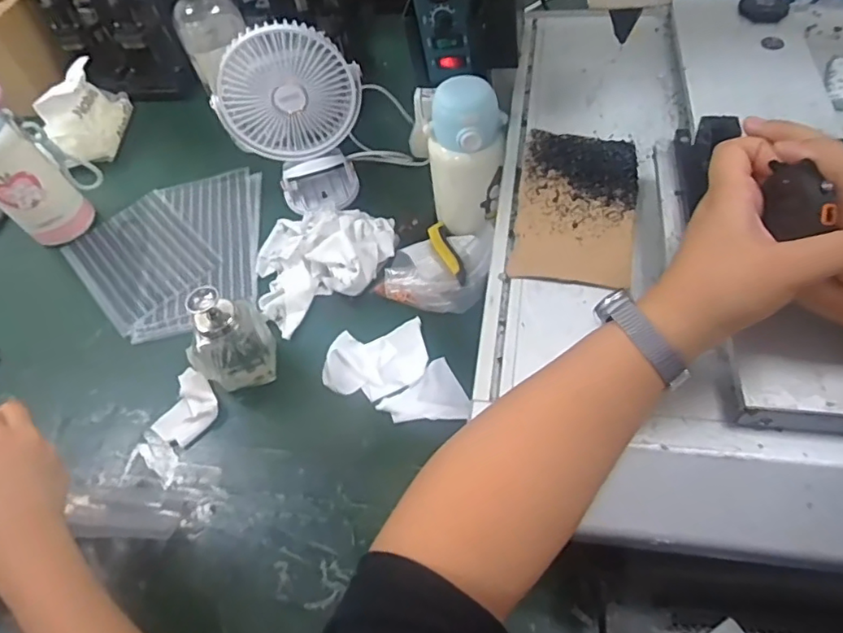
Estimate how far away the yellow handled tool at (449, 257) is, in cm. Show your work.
Edges: (431, 225), (463, 285)
Physical size across the view ≈ 7.5 cm
Size in pixels = √((463 − 431)² + (285 − 225)²) = 68 px
Focal length ≈ 560 px
Distance from the camera = focal length × physical size ÷ size in pixels = 560 × 7.5 ÷ 68 = 61.8 cm
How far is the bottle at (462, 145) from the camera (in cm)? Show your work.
Edges: (470, 75), (460, 235)
Physical size across the view ≈ 17.3 cm
Size in pixels = √((470 − 460)² + (235 − 75)²) = 160 px
Distance from the camera = focal length × physical size ÷ size in pixels = 560 × 17.3 ÷ 160 = 60.5 cm
